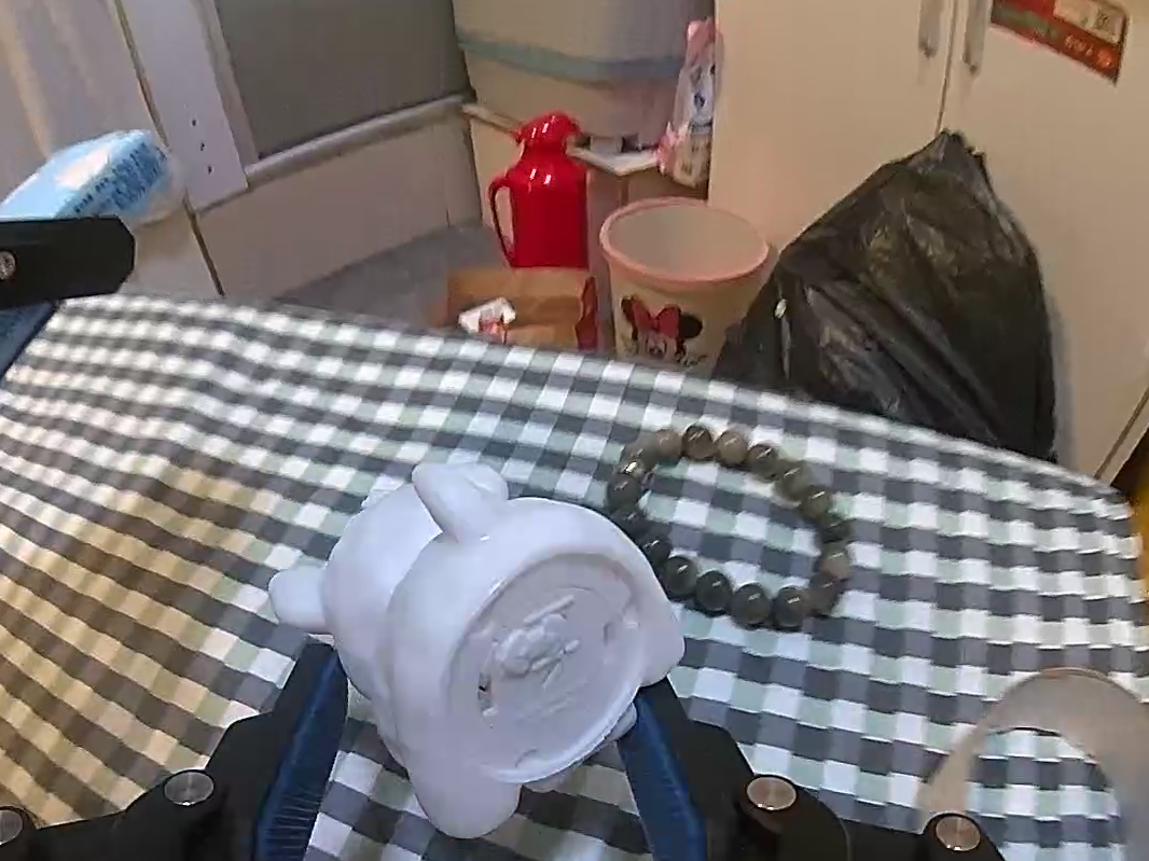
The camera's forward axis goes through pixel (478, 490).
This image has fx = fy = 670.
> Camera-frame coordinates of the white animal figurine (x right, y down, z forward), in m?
(0.003, 0.020, 0.090)
